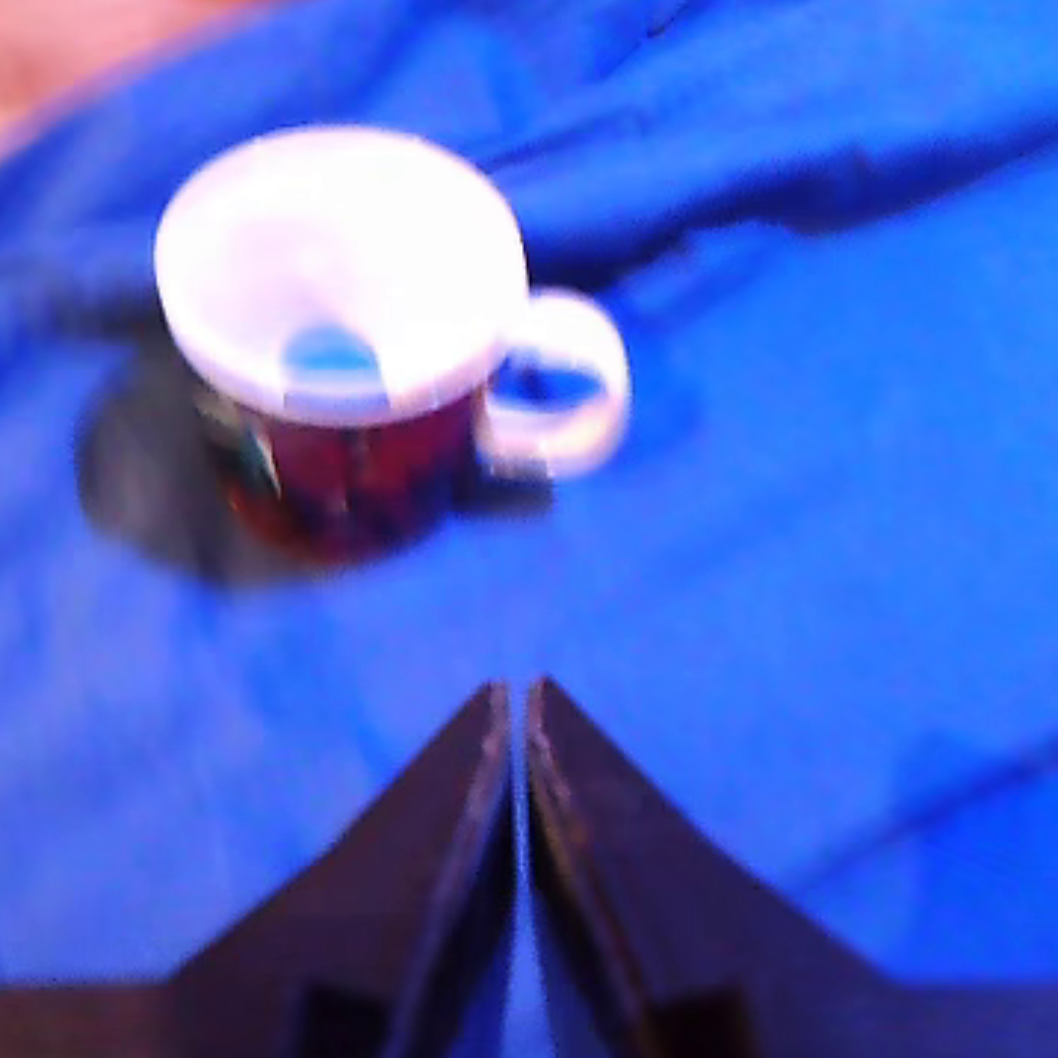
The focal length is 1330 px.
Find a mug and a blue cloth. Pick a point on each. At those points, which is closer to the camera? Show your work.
Mug: pixel (376, 356), depth ≈ 28.0 cm
Blue cloth: pixel (967, 172), depth ≈ 41.9 cm
Comparison: 28.0 < 41.9
Answer: mug
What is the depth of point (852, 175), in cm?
39.3
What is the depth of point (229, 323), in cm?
28.1
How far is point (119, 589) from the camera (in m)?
0.318
